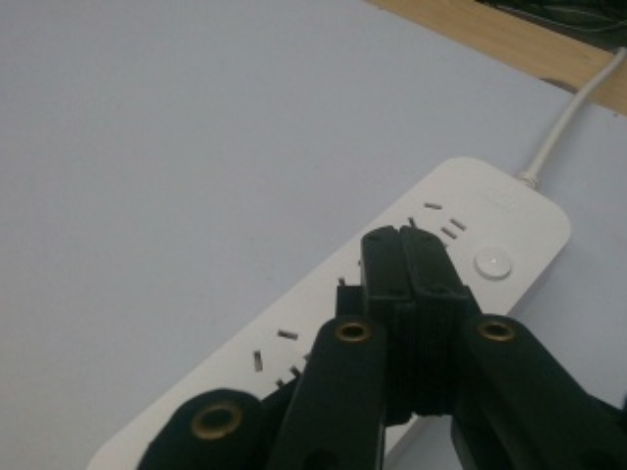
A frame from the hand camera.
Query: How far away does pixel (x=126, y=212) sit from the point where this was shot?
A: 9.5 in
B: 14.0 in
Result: A
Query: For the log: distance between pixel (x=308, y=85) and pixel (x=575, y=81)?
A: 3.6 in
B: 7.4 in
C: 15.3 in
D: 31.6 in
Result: B
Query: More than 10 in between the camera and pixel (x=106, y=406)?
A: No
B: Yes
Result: A
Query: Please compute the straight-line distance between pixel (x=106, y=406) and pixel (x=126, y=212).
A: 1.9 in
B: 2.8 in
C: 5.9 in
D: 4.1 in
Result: D
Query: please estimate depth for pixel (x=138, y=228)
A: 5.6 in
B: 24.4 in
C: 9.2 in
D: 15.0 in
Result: C
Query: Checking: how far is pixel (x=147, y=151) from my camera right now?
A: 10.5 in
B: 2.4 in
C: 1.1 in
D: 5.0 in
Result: A
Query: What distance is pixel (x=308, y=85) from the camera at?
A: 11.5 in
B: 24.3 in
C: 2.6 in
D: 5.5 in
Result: A
